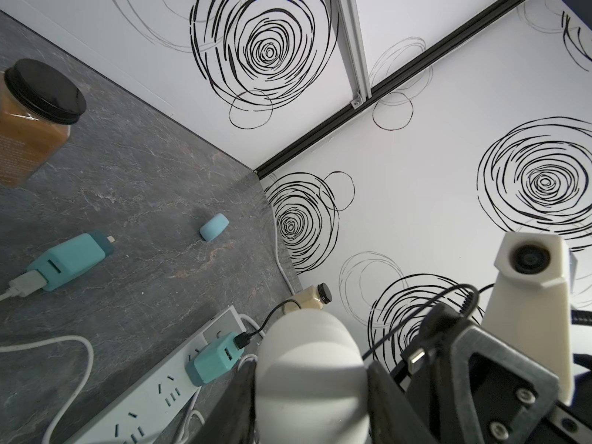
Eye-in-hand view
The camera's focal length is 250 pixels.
please estimate depth for the teal charger at pixel (212, 362)
A rough figure will do. Use a full sentence. The teal charger at pixel (212, 362) is at a depth of 26 cm.
Note to self: check how much farther the spot at pixel (202, 182) is from the camera than the headset at pixel (310, 368). A rough figure will do. Use a full sentence. The front-to-back separation from the headset at pixel (310, 368) back to the spot at pixel (202, 182) is 44 cm.
Need depth of the spot at pixel (471, 270) from the camera. A rough figure will do. Use a full sentence. From where the picture was taken, the spot at pixel (471, 270) is about 61 cm away.
Estimate the true distance between the teal charger at pixel (212, 362) and the headset at pixel (310, 368). A rough figure will do. Use a full sentence. A straight line from the teal charger at pixel (212, 362) to the headset at pixel (310, 368) would be 22 cm long.
